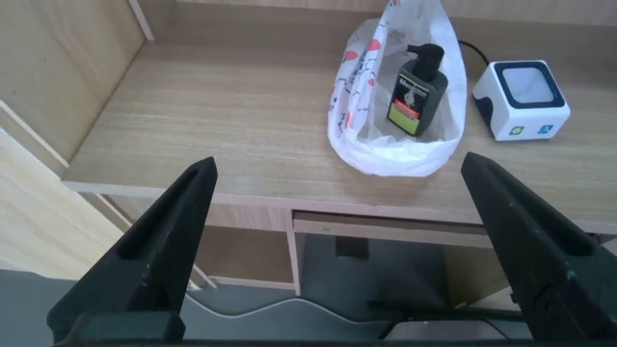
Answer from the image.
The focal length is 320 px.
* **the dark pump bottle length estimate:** 0.126 m
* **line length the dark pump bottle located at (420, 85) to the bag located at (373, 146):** 0.107 m
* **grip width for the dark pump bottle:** 0.060 m
